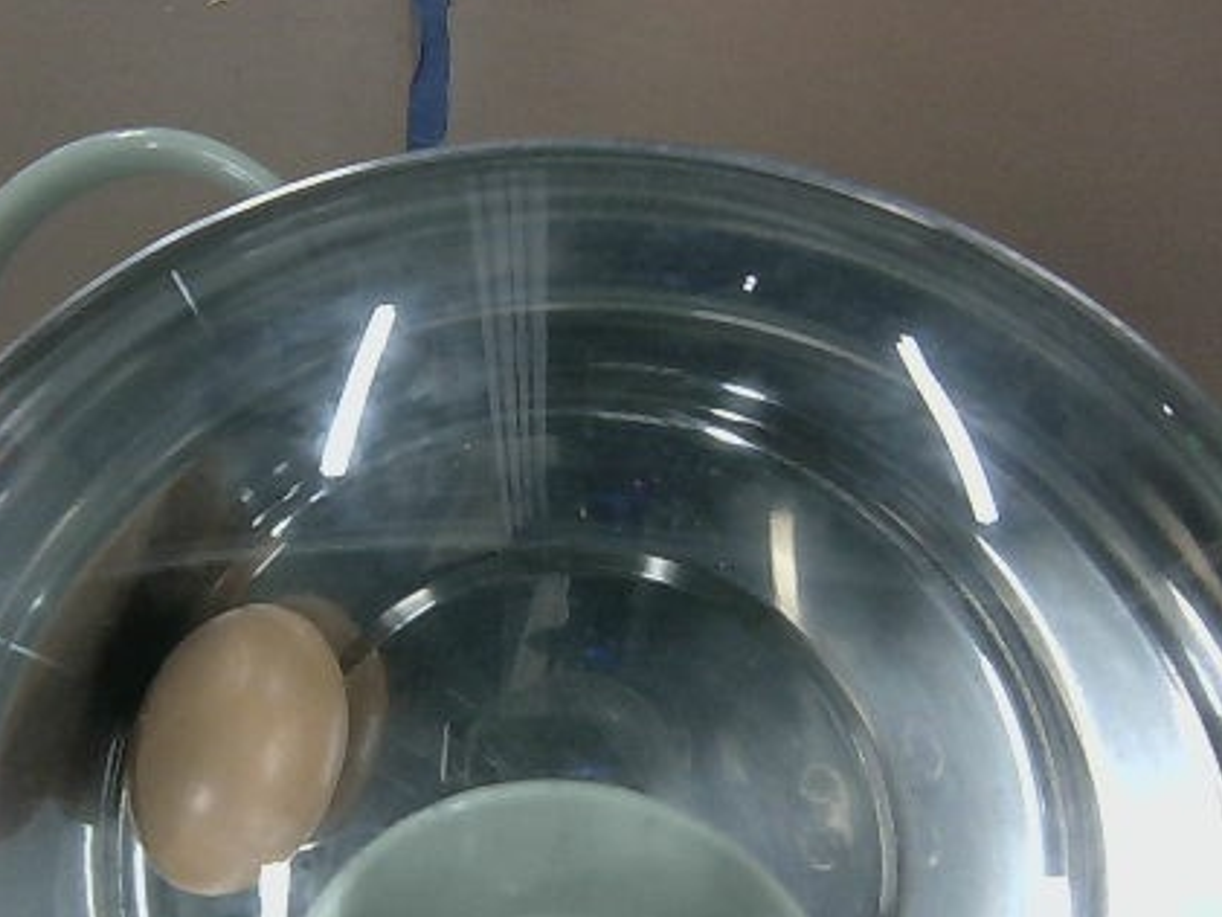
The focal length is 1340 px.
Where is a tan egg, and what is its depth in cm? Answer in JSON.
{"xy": [239, 738], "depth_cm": 25.8}
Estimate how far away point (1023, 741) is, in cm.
25.3
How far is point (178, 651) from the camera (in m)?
0.27
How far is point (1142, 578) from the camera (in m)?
0.21
